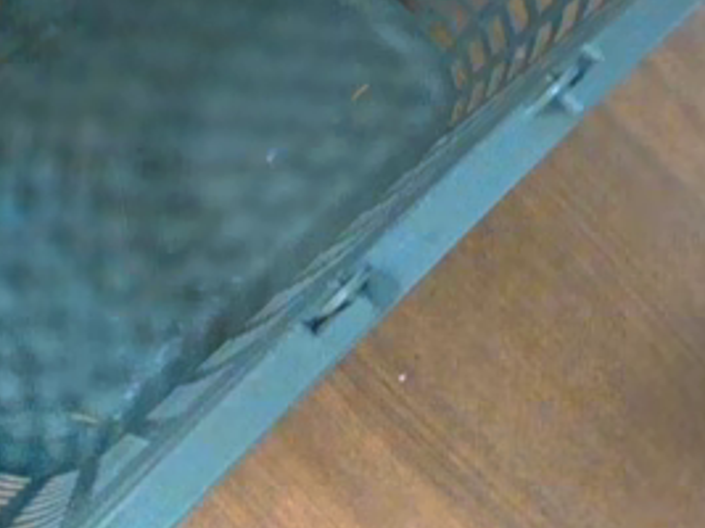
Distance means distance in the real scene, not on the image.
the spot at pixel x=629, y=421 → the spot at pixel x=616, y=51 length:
34 cm
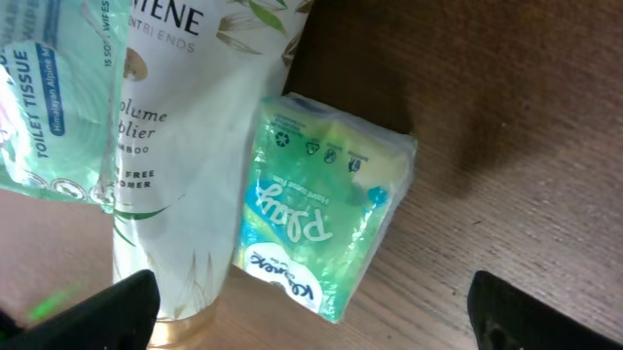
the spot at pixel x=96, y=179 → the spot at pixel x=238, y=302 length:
10 cm
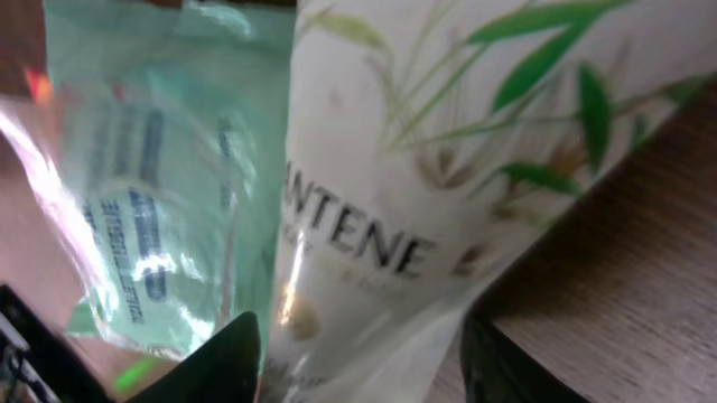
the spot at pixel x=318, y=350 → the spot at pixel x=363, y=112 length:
6 cm
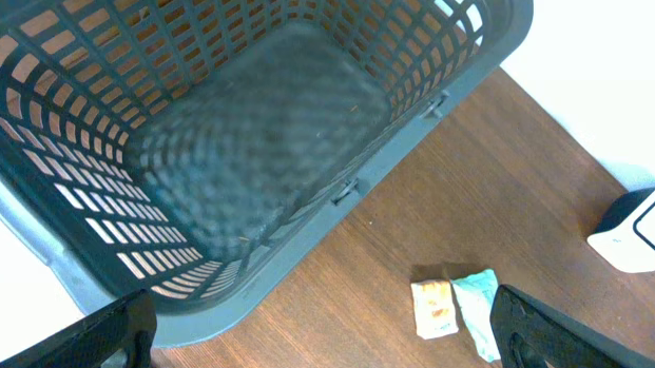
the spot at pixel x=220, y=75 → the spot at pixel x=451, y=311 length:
49 cm
